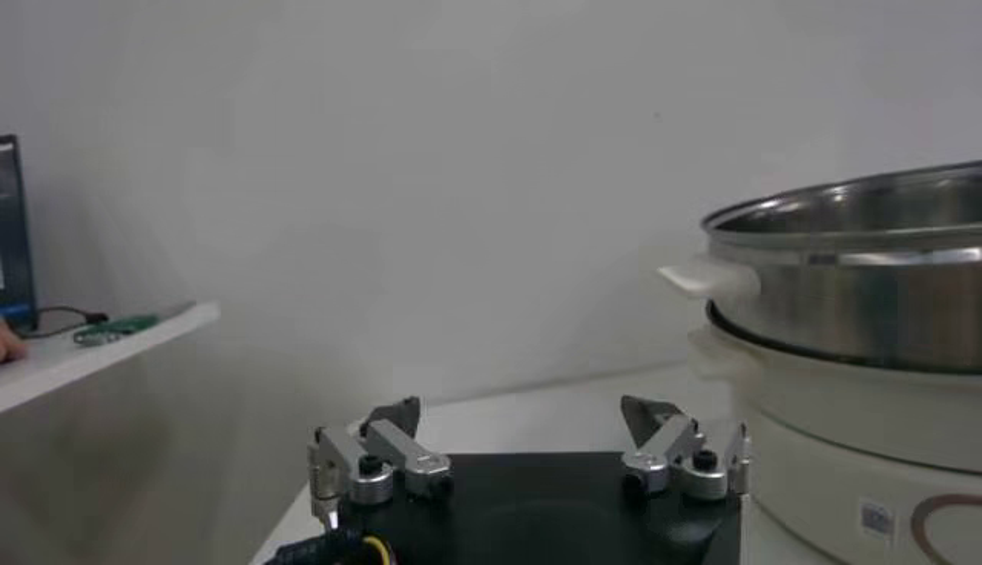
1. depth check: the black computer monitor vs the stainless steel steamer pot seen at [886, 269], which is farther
The black computer monitor.
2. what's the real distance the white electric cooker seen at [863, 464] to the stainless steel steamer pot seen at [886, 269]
120 millimetres.
